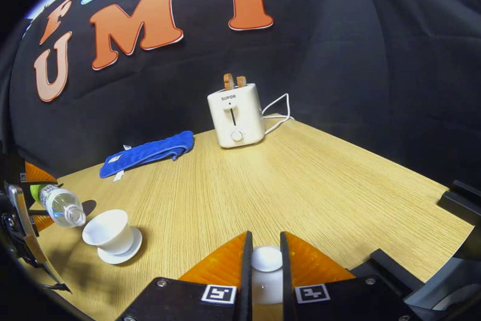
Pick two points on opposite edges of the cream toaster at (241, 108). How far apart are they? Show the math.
Physical size ~ 13.9 cm
Edges: (212, 116), (259, 104)
Size in the image = sqrt((259 - 212)**2 + (116 - 104)**2) = 49 px
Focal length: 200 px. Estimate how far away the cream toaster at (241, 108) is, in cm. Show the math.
Distance = focal length * physical size / size in the image = 200 * 13.9 / 49 = 56.7 cm
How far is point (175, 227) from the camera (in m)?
0.24
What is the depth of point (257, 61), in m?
0.74
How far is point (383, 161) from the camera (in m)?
0.31
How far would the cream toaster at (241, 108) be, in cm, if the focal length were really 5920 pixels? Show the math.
Distance = focal length * physical size / size in the image = 5920 * 13.9 / 49 = 1679.3 cm
